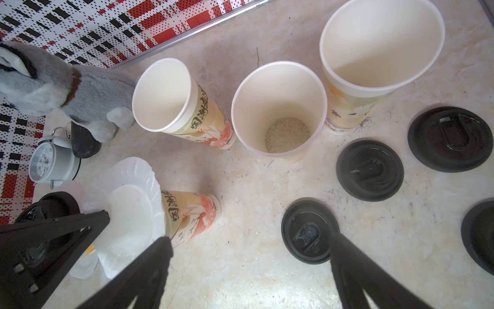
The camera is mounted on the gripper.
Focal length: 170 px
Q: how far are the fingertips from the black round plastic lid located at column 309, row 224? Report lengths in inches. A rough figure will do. 8
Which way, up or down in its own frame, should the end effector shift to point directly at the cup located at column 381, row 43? up
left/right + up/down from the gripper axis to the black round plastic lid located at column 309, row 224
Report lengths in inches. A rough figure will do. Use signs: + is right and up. (+4, -5)
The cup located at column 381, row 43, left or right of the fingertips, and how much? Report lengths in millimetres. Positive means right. +122
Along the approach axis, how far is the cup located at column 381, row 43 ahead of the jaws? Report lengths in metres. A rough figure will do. 0.12
